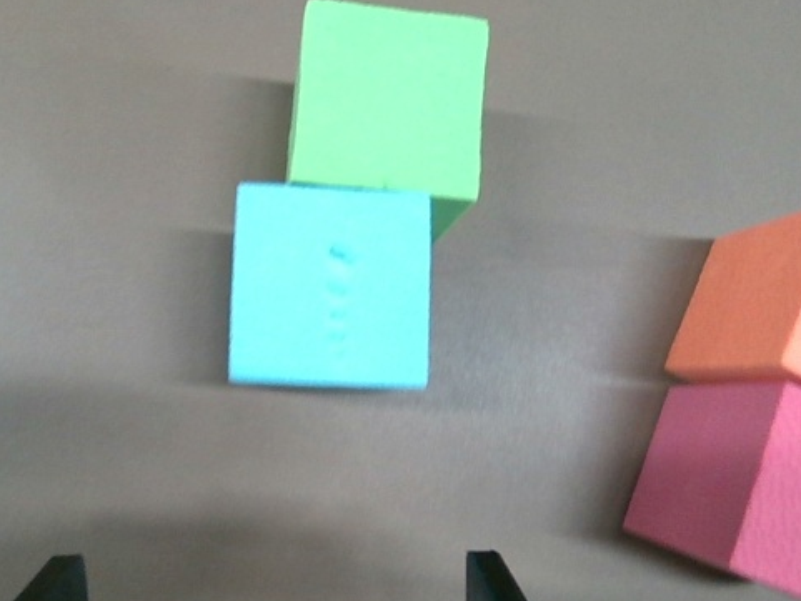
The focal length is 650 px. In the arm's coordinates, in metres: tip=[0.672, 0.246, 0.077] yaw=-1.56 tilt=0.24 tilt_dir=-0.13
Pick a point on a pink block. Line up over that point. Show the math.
Pink block: pixel (743, 483)
Where the gripper would land: (283, 511)
Error right in the image ~ 0.146 m
Error up in the image ~ 0.013 m
Image right, in the arm's axes = (cos(yaw), sin(yaw)) = (cos(-1.56), sin(-1.56)) = (0.011, -1.000)
Image up, in the arm's axes = (-sin(yaw), cos(yaw)) = (1.000, 0.011)
Move = error right * image right + error up * image up = 0.146 * (0.011, -1.000) + 0.013 * (1.000, 0.011) = (0.015, -0.146) m
Target = tip + move = (0.672, 0.246) + (0.015, -0.146) = (0.687, 0.100) m
Distance to move = sqrt(0.015**2 + (-0.146)**2) = 0.147 m
Lined up before the move (within 0.02 m)? 0.147 >= 0.02, so no
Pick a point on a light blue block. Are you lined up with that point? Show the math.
Light blue block: pixel (333, 260)
Where the gripper would land: (283, 511)
Error right in the image ~ 0.017 m
Error up in the image ~ 0.083 m
Image right, in the arm's axes = (cos(yaw), sin(yaw)) = (cos(-1.56), sin(-1.56)) = (0.011, -1.000)
Image up, in the arm's axes = (-sin(yaw), cos(yaw)) = (1.000, 0.011)
Move = error right * image right + error up * image up = 0.017 * (0.011, -1.000) + 0.083 * (1.000, 0.011) = (0.083, -0.016) m
Target = tip + move = (0.672, 0.246) + (0.083, -0.016) = (0.755, 0.230) m
Distance to move = sqrt(0.083**2 + (-0.016)**2) = 0.085 m
Lined up (within 0.02 m)? 0.085 >= 0.02, so no
